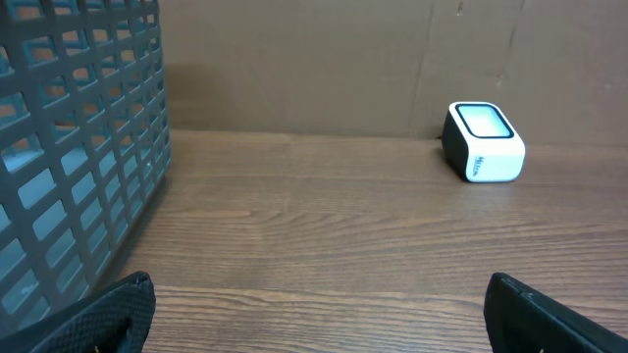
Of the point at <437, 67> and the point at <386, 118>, the point at <386, 118> is lower.
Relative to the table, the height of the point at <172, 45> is 15.1 centimeters.
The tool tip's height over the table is 16.7 centimeters.
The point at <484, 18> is 21.2 centimeters above the table.
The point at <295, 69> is 11.7 centimeters above the table.
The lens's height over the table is 24.5 centimeters.
